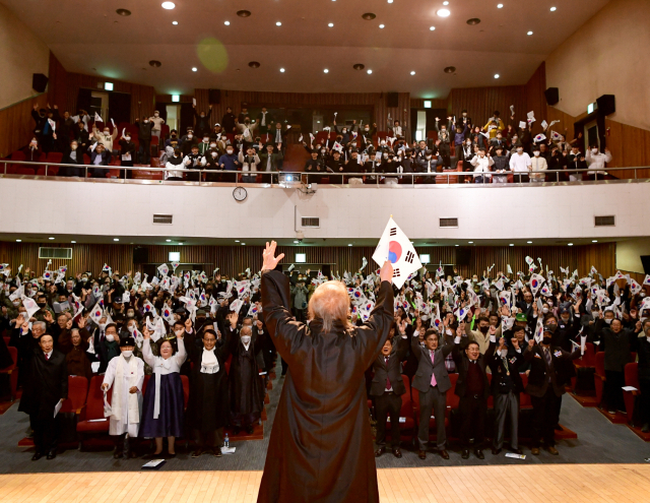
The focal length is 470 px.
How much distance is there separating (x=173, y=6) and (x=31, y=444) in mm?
11814

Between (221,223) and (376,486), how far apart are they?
1046cm

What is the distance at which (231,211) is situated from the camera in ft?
39.8

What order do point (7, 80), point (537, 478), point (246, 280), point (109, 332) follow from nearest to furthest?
point (537, 478), point (109, 332), point (246, 280), point (7, 80)

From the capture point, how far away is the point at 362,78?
17828mm

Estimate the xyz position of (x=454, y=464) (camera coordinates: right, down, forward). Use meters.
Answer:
(1.55, 2.55, 5.60)

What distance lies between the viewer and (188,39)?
1516cm

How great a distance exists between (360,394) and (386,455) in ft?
14.0

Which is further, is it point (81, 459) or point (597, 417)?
point (597, 417)

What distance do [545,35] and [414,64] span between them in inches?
165

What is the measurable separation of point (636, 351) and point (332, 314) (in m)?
7.03

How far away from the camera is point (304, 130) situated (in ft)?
62.1

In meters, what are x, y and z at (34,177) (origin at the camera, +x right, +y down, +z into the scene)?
(-6.87, -1.75, 11.07)

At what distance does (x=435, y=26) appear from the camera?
560 inches

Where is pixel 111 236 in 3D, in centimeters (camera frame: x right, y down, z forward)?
(-539, -38, 1182)

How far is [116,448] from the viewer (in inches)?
229

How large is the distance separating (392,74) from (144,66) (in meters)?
8.98

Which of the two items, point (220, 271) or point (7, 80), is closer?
point (7, 80)

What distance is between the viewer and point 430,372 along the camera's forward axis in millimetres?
5930

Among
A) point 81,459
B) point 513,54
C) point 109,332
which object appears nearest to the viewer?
point 81,459

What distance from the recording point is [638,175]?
12.0 metres

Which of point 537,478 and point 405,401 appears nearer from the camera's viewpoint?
point 537,478

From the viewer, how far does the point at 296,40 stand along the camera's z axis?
50.2 ft
